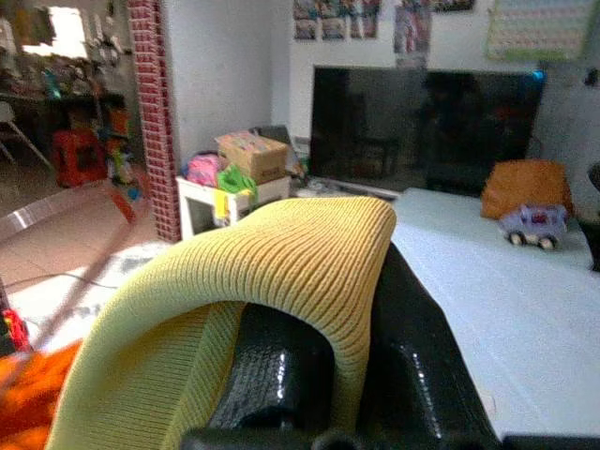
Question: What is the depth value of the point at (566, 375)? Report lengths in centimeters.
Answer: 40

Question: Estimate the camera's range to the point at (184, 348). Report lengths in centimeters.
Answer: 8

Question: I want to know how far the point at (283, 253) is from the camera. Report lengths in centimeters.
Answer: 6

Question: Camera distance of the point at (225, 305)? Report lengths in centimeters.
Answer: 8

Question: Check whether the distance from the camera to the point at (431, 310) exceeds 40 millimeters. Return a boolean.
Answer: true

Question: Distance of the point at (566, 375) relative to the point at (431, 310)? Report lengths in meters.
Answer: 0.44

